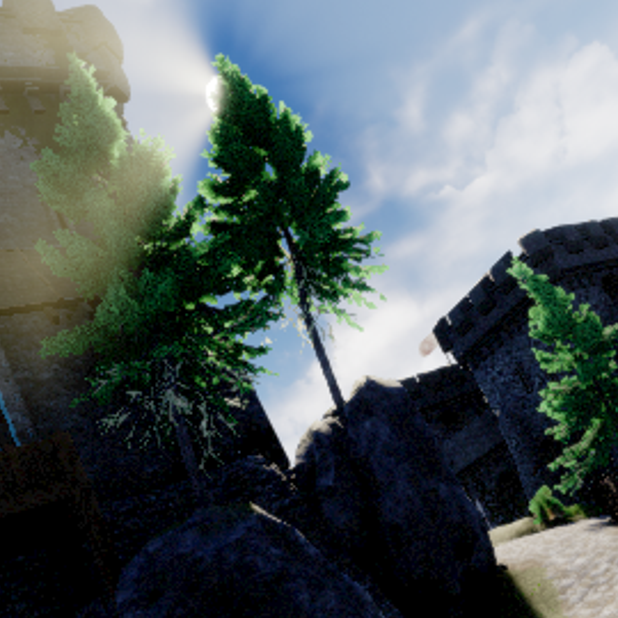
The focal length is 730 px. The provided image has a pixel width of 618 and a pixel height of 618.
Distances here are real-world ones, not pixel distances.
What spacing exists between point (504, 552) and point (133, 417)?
518 inches

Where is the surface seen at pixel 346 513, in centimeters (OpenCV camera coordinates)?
(103, 539, 1869)

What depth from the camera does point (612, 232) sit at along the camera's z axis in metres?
45.6

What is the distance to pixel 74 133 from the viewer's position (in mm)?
20475

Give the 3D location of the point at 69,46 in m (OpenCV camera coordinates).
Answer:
(-8.68, -9.62, 30.64)

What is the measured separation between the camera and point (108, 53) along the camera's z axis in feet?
102

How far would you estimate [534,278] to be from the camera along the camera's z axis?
1072 inches

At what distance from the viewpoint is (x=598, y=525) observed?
22903mm

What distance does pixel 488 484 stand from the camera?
5360 cm

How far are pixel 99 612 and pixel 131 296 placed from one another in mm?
7314

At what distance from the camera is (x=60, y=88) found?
2967cm

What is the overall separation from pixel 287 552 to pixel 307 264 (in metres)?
11.4

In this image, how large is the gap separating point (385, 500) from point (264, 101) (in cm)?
1285

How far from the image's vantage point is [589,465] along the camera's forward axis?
2448cm

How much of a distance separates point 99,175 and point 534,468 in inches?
1306

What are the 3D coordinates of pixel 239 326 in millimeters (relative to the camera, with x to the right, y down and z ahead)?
(-1533, 496, 17771)

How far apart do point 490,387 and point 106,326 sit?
112ft

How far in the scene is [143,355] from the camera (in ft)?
57.4

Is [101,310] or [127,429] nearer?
[101,310]
